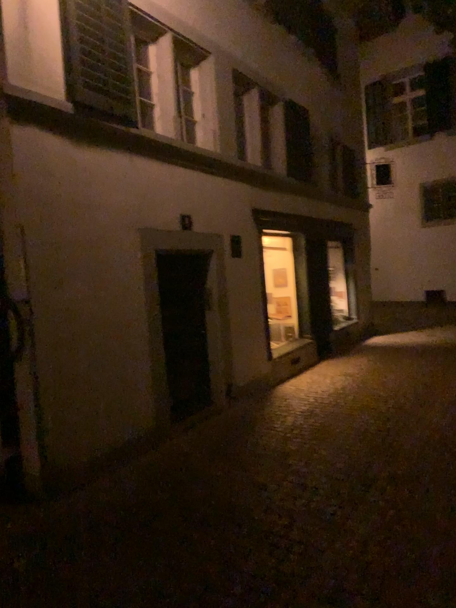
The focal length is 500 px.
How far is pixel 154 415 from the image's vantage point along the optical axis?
4879mm

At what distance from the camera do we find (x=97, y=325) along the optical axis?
4.19 metres

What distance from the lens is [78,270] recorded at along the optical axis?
4016 mm

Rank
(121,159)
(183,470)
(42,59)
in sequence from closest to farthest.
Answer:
(42,59), (183,470), (121,159)

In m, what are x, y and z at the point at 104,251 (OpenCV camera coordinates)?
(-1.04, -0.39, 4.30)

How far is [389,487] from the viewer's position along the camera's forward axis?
12.0ft

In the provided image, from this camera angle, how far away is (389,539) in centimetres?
298

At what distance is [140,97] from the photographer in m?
4.73

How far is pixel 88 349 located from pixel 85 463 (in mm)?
898

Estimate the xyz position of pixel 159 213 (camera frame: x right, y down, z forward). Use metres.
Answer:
(-0.67, -0.83, 5.00)

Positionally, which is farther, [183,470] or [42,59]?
[183,470]

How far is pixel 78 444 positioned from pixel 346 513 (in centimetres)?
207

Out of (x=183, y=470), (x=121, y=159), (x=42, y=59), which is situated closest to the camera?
(x=42, y=59)

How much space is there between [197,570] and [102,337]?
6.82ft

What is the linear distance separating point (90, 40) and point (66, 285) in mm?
1979

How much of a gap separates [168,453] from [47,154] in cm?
272

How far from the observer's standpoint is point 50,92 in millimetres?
3838

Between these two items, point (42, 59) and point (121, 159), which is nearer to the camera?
point (42, 59)

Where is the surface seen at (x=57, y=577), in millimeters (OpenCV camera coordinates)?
(-924, 1522, 2744)

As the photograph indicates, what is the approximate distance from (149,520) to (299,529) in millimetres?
985

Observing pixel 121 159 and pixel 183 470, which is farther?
pixel 121 159

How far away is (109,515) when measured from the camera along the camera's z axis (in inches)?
134

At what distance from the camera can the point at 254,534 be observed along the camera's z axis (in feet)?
10.2
